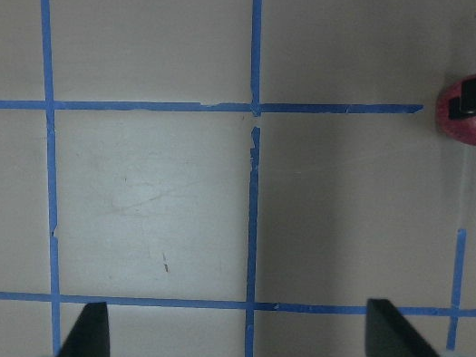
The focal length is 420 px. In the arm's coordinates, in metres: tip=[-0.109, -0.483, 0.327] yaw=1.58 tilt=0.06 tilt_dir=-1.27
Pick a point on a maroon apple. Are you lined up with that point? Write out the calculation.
Maroon apple: at (470, 130)
Where the gripper would land: (230, 172)
Error right in the picture ≈ 0.241 m
Error up in the picture ≈ 0.051 m
Picture right, in the arm's axes = (cos(yaw), sin(yaw)) = (cos(1.58), sin(1.58)) = (-0.009, 1.000)
Picture up, in the arm's axes = (-sin(yaw), cos(yaw)) = (-1.000, -0.009)
Move = error right × picture right + error up × picture up = 0.241 × (-0.009, 1.000) + 0.051 × (-1.000, -0.009) = (-0.053, 0.241) m
Target = tip + move = (-0.109, -0.483) + (-0.053, 0.241) = (-0.162, -0.242) m
Length of the move = √((-0.053)² + 0.241²) = 0.247 m
Lined up (within 0.02 m)? 0.247 ≥ 0.02, so no
